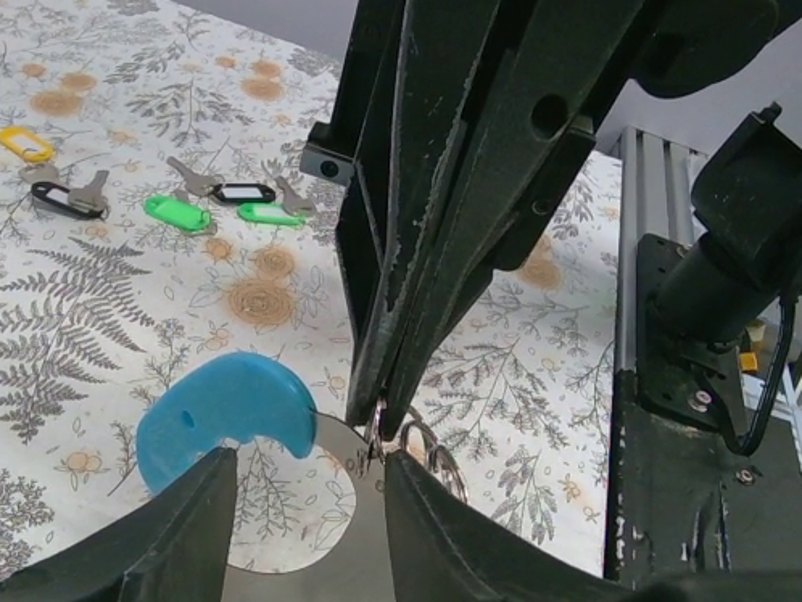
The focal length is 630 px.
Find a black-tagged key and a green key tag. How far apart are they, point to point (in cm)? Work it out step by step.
Black-tagged key: at (231, 192), depth: about 45.8 cm
Green key tag: at (169, 211), depth: about 43.5 cm
Difference across the image: about 4.4 cm
Depth difference = 45.8 - 43.5 = 2.3 cm
Straight-line distance = sqrt(difference across the image^2 + depth difference^2) = sqrt(4.4^2 + 2.3^2) = 5.0 cm
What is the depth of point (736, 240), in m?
0.371
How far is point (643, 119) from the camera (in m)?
0.660
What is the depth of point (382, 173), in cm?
17.1
